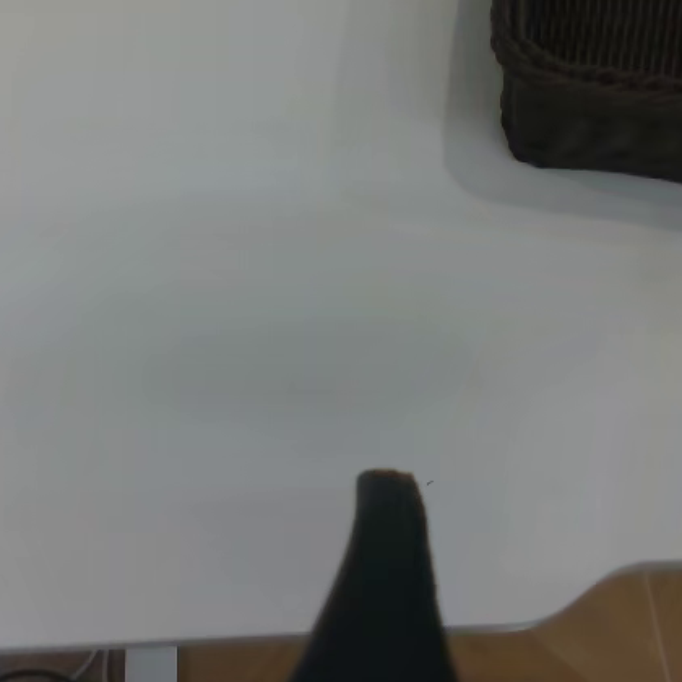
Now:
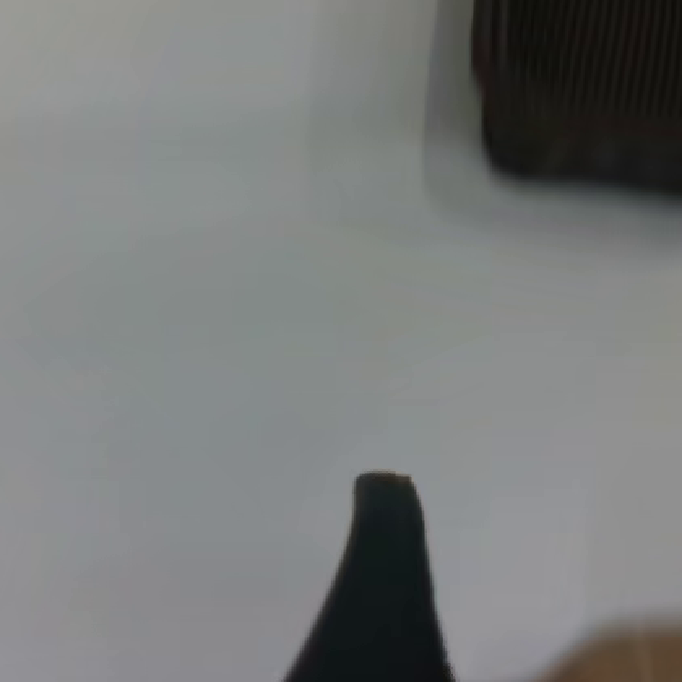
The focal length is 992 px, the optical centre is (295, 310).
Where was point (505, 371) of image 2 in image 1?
[525, 344]
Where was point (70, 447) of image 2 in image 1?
[99, 410]
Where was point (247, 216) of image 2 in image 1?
[274, 197]
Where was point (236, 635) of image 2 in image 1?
[258, 592]
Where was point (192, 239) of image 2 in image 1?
[220, 218]
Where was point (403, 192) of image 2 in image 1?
[425, 176]
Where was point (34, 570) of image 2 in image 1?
[62, 526]
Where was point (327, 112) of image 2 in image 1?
[351, 103]
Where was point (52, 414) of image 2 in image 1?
[82, 379]
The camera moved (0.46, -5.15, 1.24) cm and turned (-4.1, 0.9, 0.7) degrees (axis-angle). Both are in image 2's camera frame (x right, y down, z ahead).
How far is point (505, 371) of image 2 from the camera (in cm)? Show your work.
Match in image 1: (525, 344)
Lens distortion: small
Corrected for the turn = (525, 344) rotated by (4.1, -0.9, -0.7) degrees = (509, 270)
Parallax in y = 270 - 371 = -101 px
Pixels from centre = 270 - 310 = -40 px
Depth = (focal length * move down - pixels from centre * move ahead) / parallax = (992 * (-5.15) - (-40) * 1.24) / (-101) = (-5108.8 - (-49.6)) / (-101) = -5059.2 / (-101) = 50.1 cm
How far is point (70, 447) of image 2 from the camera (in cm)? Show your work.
Match in image 1: (99, 410)
Lens distortion: small
Corrected for the turn = (99, 410) rotated by (4.1, -0.9, -0.7) degrees = (85, 341)
Parallax in y = 341 - 447 = -106 px
Pixels from centre = 341 - 310 = 31 px
Depth = (focal length * move down - pixels from centre * move ahead) / parallax = (992 * (-5.15) - 31 * 1.24) / (-106) = (-5108.8 - 38.44) / (-106) = -5147.24 / (-106) = 48.6 cm
